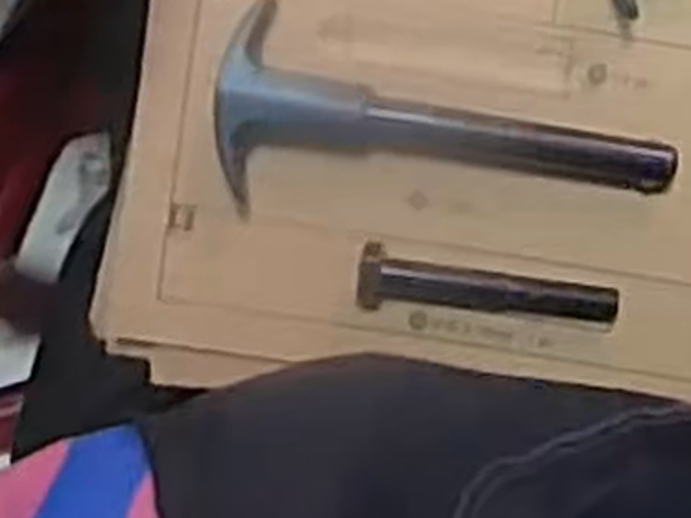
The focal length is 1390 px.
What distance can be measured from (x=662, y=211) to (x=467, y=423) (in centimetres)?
11.9

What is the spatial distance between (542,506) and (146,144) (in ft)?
0.677

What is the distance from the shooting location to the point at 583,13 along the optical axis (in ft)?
1.311

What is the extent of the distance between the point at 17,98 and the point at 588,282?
1.259 ft

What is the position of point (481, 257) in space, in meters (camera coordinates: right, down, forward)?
(0.040, -0.001, 0.410)

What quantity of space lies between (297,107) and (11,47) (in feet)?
1.065

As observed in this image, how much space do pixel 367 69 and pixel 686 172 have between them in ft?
0.319

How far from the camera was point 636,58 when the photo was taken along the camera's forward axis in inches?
15.63

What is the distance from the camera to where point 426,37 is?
1.328 ft

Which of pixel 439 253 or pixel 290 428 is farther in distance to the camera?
pixel 439 253

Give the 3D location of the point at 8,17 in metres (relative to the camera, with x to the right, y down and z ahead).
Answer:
(-0.155, -0.112, 0.668)

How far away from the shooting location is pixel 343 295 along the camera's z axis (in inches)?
16.33

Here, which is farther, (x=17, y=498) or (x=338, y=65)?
(x=338, y=65)

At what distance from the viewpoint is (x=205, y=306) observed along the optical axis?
41.8 cm

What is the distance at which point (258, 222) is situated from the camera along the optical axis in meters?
0.415

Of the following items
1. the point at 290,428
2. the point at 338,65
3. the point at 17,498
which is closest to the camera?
the point at 17,498

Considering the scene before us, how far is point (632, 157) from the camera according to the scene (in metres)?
0.401

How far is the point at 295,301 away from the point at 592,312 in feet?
0.289

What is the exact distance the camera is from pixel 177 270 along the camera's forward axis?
417 millimetres

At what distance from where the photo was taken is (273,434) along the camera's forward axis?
0.306m

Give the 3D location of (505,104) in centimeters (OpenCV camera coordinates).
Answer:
(4.7, -4.5, 40.3)

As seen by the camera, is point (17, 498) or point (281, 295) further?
point (281, 295)

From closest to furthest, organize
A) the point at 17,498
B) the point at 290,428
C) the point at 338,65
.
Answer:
the point at 17,498, the point at 290,428, the point at 338,65
